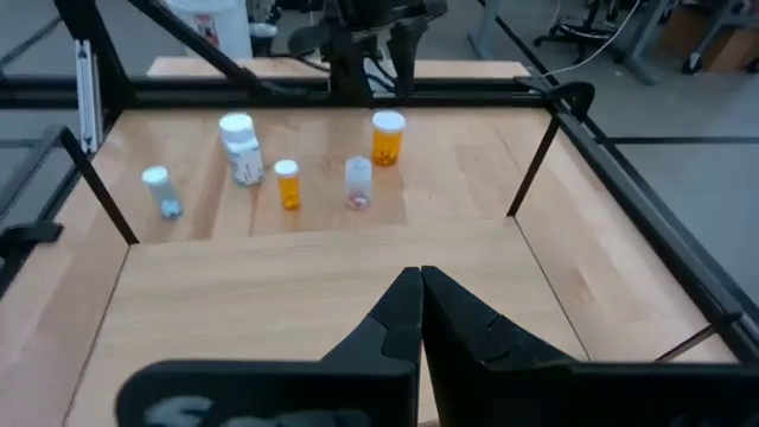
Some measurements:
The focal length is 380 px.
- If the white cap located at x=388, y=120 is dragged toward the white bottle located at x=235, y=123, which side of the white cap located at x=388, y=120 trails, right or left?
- right
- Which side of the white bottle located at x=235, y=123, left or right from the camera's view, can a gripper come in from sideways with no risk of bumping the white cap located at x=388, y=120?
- left
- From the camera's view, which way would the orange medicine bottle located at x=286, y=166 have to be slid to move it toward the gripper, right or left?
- right
